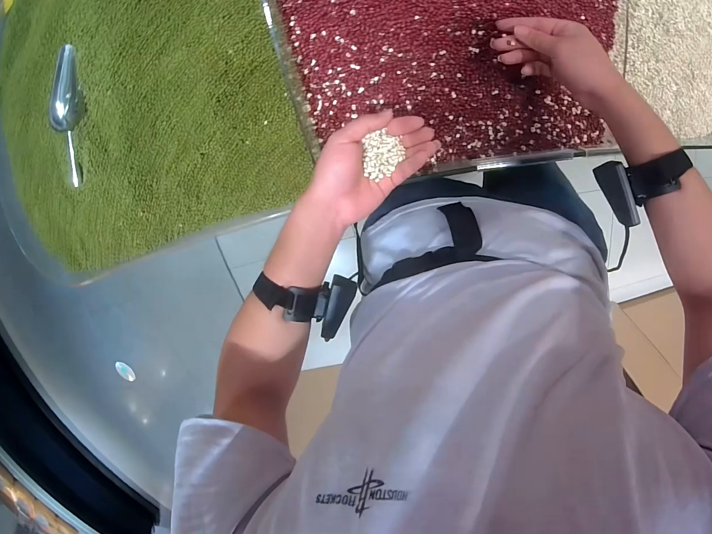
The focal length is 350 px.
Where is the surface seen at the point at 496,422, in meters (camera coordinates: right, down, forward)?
(0.088, 0.102, 0.200)

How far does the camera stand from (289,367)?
37.2 cm

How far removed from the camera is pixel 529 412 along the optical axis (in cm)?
20.3

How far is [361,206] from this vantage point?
0.364 m

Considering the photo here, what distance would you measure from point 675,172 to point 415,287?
0.285 m

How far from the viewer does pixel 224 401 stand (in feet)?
1.118

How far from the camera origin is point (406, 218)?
1.526ft

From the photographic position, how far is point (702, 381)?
0.164m

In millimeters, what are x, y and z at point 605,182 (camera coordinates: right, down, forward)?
(247, -92, 285)

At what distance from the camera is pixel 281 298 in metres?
0.342

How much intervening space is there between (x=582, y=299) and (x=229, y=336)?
1.223ft

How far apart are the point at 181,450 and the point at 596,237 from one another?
58.9 cm

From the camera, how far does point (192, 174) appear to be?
45.8 cm

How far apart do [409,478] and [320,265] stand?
237 mm

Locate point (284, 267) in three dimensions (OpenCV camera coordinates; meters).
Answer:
(-0.074, 0.000, 0.358)

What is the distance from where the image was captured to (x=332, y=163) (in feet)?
1.076

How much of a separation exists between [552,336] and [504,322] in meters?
0.043
